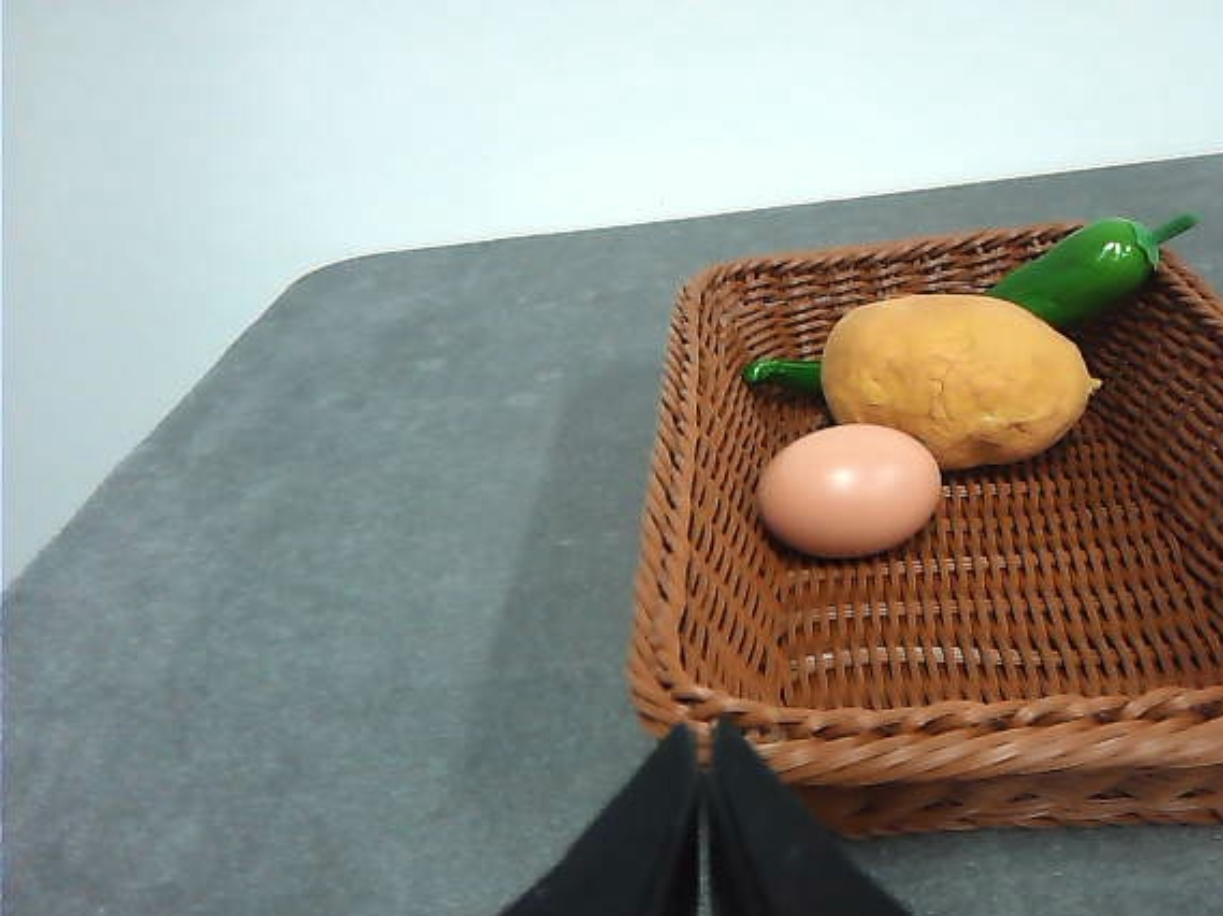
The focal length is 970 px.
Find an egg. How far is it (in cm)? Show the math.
Location: (850, 487)
Opposite edges: (757, 491), (942, 491)
Size in the image = 942 - 757 = 185 px
True size ≈ 6.0 cm
Distance from the camera = focal length × true size / size in the image = 970 × 6.0 / 185 = 31.5 cm
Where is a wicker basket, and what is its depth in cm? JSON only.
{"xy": [966, 721], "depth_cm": 19.4}
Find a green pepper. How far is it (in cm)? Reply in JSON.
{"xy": [1073, 272], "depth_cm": 36.9}
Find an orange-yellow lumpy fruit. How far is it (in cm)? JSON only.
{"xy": [957, 381], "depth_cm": 32.6}
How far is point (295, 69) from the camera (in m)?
0.650
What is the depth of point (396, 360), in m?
0.544
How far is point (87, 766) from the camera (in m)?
0.300
